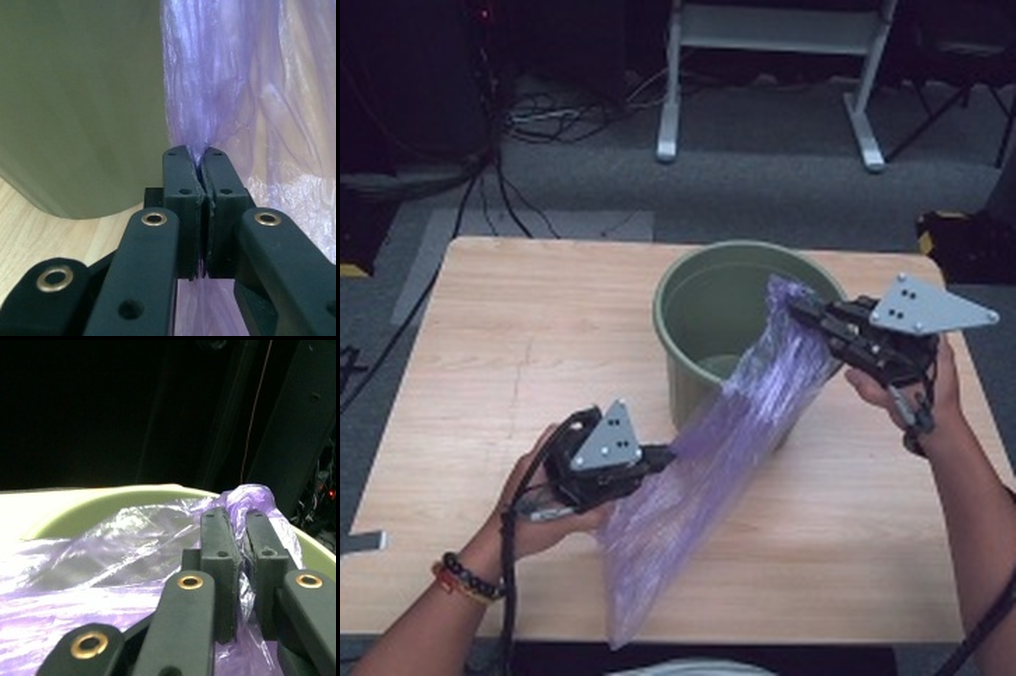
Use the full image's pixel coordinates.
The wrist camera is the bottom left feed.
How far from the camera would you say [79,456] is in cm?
141.6

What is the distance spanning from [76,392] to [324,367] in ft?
3.59

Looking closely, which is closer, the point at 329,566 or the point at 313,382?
the point at 329,566

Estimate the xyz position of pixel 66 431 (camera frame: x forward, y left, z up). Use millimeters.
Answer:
(1339, 420, 321)

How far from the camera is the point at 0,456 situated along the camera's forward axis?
1.29m

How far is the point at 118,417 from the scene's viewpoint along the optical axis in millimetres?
1389

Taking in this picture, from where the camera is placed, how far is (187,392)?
144.2 centimetres

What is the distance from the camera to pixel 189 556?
0.292ft

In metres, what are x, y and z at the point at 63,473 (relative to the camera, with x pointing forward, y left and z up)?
(1.429, 0.460, 0.154)

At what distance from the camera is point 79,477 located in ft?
4.81

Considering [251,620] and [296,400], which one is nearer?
[251,620]

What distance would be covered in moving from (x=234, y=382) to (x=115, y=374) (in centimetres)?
54.7

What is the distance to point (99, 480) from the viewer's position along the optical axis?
1515 millimetres

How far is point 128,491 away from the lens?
23.2cm

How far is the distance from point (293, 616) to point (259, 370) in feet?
5.18

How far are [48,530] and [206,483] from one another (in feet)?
4.99

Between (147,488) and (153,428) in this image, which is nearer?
(147,488)
